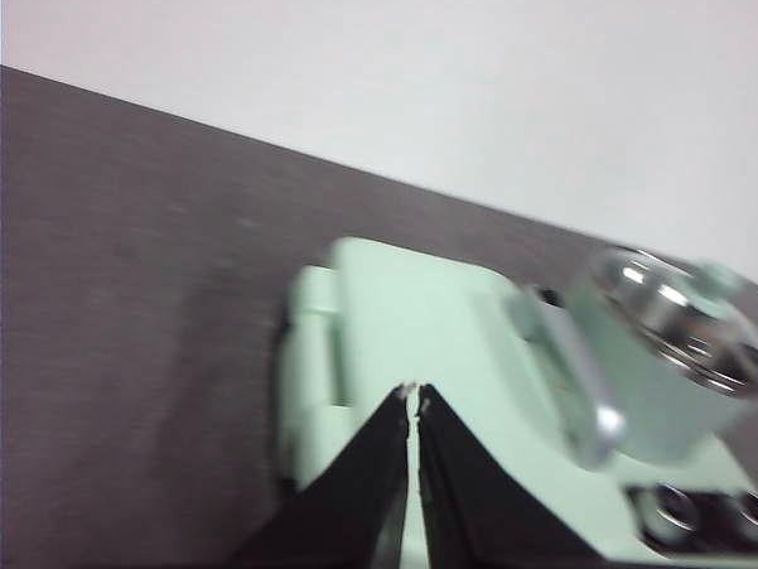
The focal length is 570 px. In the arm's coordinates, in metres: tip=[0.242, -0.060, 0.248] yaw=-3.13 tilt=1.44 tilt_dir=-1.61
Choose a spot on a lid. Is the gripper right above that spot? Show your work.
Lid: at (676, 309)
Where the gripper would land: below the picture
Error right in the picture: about 0.233 m
Error up in the picture: about 0.261 m
Picture right, in the arm's axes = (cos(yaw), sin(yaw)) = (cos(-3.13), sin(-3.13)) = (-1.000, -0.012)
Picture up, in the arm's axes = (-sin(yaw), cos(yaw)) = (0.012, -1.000)
Move = error right * picture right + error up * picture up = 0.233 * (-1.000, -0.012) + 0.261 * (0.012, -1.000) = (-0.230, -0.264) m
Target = tip + move = (0.242, -0.060) + (-0.230, -0.264) = (0.012, -0.324) m
Length of the move = sqrt((-0.230)^2 + (-0.264)^2) = 0.350 m
Lined up (within 0.02 m)? 0.350 >= 0.02, so no
